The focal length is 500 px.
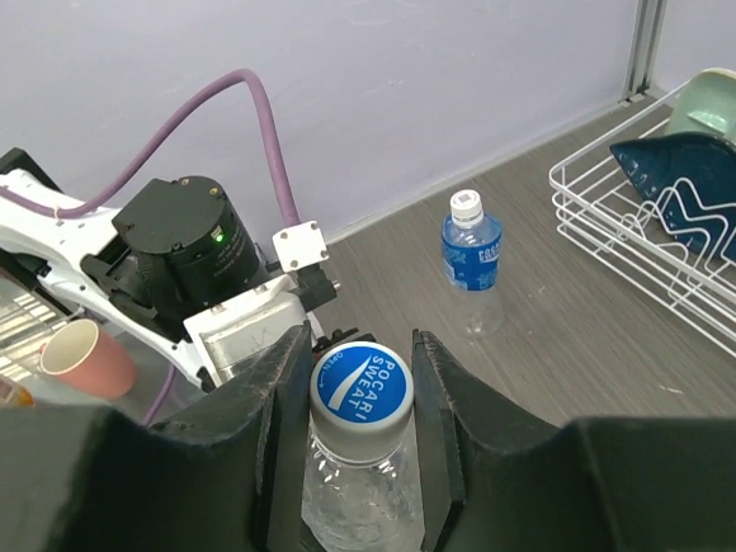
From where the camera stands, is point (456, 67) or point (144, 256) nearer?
point (144, 256)

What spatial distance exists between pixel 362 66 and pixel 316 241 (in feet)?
1.795

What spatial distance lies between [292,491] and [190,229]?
0.181 metres

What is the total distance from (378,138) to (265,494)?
744 mm

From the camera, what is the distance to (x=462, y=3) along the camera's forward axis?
675 mm

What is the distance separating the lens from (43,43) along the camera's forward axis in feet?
1.800

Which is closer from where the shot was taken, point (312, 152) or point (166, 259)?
point (166, 259)

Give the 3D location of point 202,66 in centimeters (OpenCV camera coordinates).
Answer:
(-20.6, -26.1, 62.0)

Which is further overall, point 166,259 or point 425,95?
point 425,95

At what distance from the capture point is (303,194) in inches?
31.65

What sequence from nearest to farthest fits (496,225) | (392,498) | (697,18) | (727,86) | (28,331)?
(392,498)
(496,225)
(727,86)
(697,18)
(28,331)

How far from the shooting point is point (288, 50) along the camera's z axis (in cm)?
64.2

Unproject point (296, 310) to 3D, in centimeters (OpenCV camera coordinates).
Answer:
(-2.9, 1.4, 20.5)

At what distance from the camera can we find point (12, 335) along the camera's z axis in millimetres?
839

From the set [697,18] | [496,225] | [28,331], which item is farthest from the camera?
[28,331]

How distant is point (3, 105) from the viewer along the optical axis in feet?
1.891

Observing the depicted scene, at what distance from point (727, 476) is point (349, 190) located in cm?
81.4

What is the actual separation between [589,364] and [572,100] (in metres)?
0.513

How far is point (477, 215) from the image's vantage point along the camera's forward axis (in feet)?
1.591

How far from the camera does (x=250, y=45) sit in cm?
62.2

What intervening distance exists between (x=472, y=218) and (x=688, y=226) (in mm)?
289

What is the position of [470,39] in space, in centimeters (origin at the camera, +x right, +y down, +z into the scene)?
(14.8, -34.2, 71.7)

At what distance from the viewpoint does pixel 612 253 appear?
586 mm
